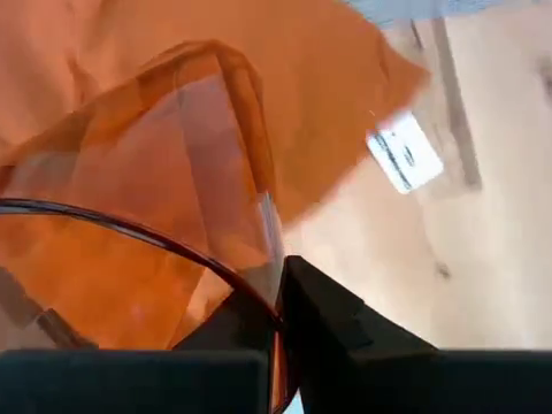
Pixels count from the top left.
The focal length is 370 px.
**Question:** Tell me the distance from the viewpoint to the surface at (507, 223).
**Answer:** 10.9 in

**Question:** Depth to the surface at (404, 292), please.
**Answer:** 11.9 in

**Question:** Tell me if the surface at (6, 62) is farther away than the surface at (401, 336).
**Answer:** yes

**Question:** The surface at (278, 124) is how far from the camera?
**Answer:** 10.5 in

